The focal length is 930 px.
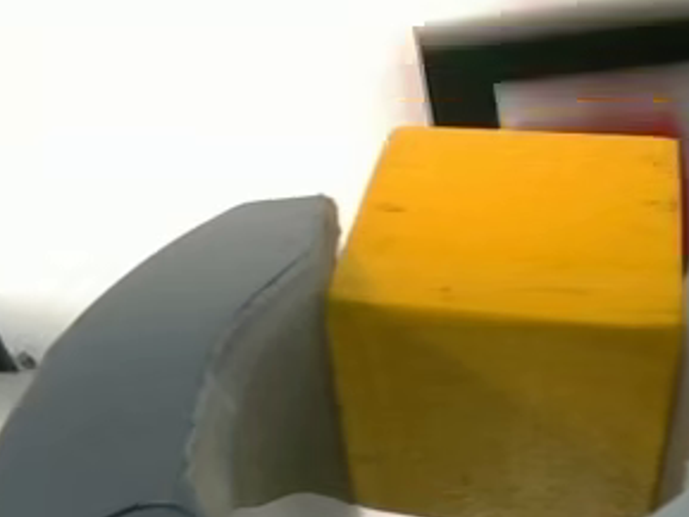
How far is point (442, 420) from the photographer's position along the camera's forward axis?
0.110 m

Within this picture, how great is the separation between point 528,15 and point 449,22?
1.9cm

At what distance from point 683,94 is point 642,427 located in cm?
15.2

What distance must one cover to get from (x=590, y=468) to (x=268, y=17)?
0.550ft

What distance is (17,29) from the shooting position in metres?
0.261

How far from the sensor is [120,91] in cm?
26.5

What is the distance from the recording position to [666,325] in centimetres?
9.6

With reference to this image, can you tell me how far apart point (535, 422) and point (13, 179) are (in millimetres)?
228

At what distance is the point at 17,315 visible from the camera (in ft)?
1.073

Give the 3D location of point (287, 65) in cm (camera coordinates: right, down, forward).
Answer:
(-1.5, -5.1, 25.1)

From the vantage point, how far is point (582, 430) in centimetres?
10.6

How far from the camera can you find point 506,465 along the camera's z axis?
0.368ft

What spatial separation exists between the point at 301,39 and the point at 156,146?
0.190ft

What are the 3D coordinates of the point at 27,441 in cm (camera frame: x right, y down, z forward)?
(-2.8, 1.7, 8.3)

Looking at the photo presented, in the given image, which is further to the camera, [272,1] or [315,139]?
[315,139]

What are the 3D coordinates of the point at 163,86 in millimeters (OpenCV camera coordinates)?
(-51, -48, 262)

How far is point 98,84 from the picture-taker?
26.6 cm

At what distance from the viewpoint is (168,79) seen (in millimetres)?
260

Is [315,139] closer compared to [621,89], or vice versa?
[621,89]
